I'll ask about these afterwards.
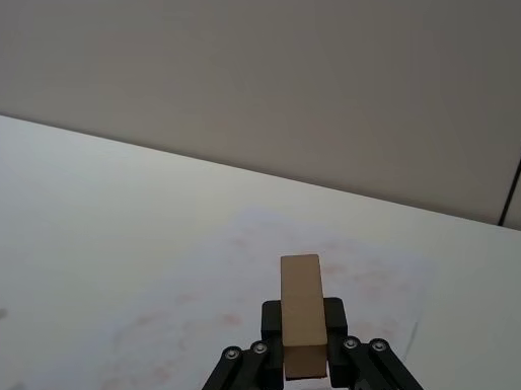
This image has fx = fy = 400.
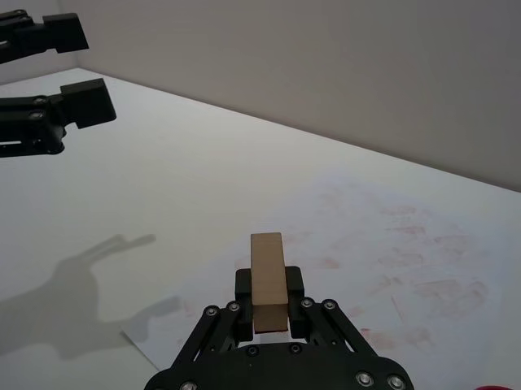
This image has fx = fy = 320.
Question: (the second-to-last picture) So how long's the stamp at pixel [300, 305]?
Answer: 5.2 cm.

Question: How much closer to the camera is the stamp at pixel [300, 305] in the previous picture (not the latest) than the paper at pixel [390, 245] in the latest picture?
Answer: 13.8 cm.

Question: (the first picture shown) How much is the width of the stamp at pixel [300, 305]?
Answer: 1.8 cm.

